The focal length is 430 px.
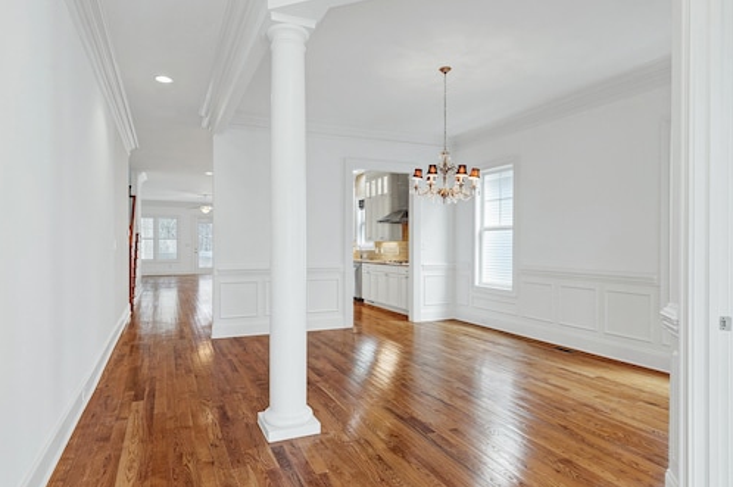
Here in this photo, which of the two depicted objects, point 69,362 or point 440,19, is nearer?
point 69,362

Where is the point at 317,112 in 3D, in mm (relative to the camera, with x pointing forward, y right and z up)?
(5173, -598, 1571)

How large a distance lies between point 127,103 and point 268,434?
4.02 metres

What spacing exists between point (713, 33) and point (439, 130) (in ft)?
14.7

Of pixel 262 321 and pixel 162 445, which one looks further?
pixel 262 321

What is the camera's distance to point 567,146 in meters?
4.81

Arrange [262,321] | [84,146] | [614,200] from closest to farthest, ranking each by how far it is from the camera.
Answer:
[84,146] → [614,200] → [262,321]

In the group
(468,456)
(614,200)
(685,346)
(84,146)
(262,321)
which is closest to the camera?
(685,346)

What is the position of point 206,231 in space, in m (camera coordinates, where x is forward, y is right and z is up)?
(15.51, -5.81, 0.43)

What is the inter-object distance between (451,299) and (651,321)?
2851 mm

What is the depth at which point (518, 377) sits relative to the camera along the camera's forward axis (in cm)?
368

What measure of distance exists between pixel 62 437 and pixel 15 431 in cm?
79

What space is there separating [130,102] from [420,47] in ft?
10.7

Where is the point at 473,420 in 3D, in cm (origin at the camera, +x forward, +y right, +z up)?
(276, 67, -111)

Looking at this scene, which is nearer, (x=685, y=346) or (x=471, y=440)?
(x=685, y=346)

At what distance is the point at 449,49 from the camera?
3471 mm

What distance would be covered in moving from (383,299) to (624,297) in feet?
13.1

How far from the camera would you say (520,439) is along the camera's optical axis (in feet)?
8.20

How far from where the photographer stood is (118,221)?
5190 millimetres

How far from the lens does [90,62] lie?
3.07 meters

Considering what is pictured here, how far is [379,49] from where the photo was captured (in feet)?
11.4

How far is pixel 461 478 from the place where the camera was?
2060 millimetres

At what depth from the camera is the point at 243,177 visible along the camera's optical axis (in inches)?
208
